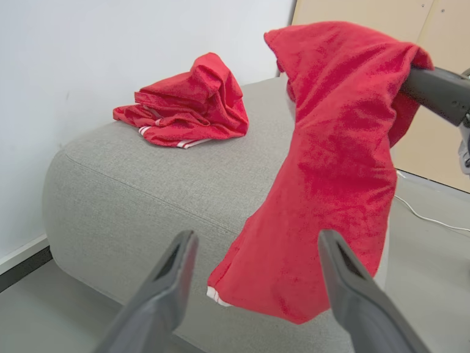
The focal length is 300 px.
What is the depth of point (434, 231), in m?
1.175
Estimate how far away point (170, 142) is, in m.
0.471
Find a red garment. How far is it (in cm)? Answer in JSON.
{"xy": [345, 63], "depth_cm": 18.4}
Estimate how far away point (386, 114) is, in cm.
17.1
